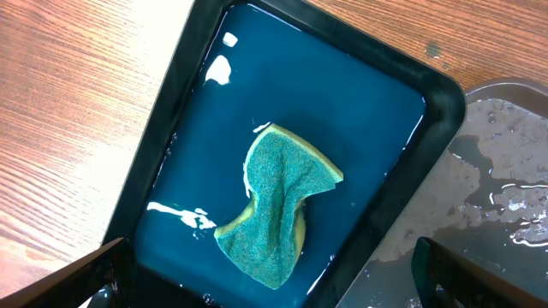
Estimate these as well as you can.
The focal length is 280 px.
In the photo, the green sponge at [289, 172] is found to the right of the gripper.
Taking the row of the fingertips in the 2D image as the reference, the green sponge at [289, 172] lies above it.
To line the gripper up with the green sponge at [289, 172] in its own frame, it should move 0.4 in right and 1.1 in down.
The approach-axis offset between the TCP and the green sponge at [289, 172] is 4.1 in.
